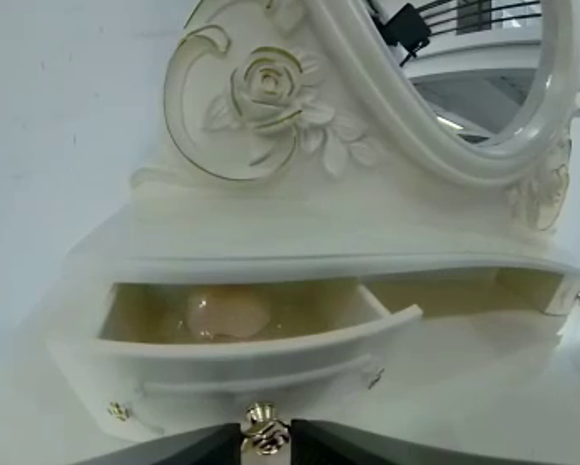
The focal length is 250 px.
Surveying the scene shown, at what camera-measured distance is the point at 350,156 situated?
0.264 m

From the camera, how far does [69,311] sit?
0.188 metres

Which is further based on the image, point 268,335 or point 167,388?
point 268,335

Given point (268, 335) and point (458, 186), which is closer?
point (268, 335)

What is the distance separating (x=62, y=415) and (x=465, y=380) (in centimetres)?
31.6

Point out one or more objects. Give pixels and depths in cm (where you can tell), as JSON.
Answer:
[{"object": "drawer", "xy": [248, 350], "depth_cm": 9.3}, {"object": "mirror", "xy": [435, 32]}, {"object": "tabletop", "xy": [502, 407]}]

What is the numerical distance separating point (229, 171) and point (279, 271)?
0.140 metres

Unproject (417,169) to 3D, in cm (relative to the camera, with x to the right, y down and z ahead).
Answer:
(14.4, -7.6, 28.8)

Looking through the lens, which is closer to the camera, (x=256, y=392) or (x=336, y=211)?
(x=256, y=392)

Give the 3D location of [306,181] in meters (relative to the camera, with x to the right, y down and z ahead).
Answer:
(0.016, -0.050, 0.256)

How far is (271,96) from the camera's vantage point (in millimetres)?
207

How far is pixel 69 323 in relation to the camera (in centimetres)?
17.3

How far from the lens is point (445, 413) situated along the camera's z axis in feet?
0.464

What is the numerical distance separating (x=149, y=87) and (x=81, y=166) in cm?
11.1

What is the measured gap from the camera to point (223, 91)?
204 mm

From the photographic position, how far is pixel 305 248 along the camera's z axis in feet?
0.469

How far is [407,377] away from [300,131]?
0.231m

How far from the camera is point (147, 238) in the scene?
13.4 cm
